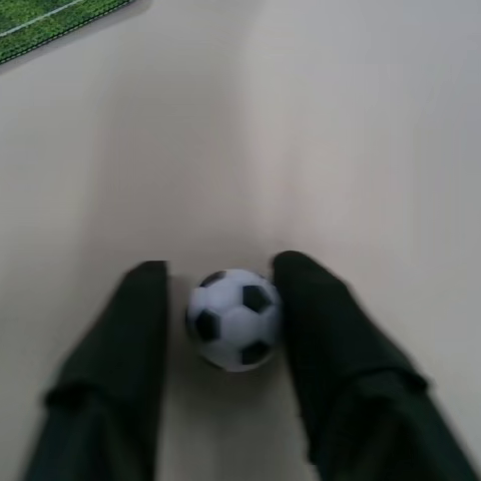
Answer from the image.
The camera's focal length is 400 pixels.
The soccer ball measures 2 cm across.
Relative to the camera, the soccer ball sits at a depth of 8 cm.
